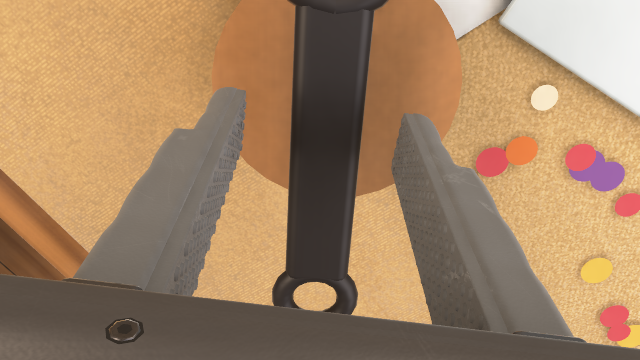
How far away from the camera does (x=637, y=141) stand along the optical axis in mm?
356

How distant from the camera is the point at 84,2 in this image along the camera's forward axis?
0.324 metres

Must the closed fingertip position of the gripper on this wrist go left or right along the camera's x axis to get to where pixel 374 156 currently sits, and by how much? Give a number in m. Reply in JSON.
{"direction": "right", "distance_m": 0.025}

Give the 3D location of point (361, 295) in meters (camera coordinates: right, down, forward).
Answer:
(0.032, 0.090, 0.422)

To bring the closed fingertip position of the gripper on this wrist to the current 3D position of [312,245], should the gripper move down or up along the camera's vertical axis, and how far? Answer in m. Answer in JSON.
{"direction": "down", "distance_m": 0.047}

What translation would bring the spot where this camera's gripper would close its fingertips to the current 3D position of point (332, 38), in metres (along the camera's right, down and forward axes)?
(0.004, -0.031, -0.016)

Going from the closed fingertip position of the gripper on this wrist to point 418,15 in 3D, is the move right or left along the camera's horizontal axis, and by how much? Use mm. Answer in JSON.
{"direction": "right", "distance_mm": 40}

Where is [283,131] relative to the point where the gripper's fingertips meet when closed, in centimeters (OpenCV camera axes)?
(-1.7, -0.3, 4.1)

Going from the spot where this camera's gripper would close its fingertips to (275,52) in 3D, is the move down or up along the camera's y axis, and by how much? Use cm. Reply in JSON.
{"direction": "up", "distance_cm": 3.5}

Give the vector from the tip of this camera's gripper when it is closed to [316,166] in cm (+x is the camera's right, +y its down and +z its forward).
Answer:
(-0.2, 1.4, 0.6)

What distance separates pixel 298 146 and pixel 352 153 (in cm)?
2.1

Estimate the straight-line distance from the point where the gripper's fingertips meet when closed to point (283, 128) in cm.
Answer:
4.4

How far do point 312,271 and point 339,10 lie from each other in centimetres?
11.1

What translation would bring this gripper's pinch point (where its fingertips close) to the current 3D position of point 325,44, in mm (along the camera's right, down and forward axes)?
(2, -29, -15)

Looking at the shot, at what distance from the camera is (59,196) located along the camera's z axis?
0.384 meters

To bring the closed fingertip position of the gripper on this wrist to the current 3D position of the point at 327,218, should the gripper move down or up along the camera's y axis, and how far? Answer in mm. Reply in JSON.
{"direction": "down", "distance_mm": 35}

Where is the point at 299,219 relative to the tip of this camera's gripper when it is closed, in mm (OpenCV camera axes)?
(-9, 35, 18)

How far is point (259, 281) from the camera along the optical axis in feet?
1.367

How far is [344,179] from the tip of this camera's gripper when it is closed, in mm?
23
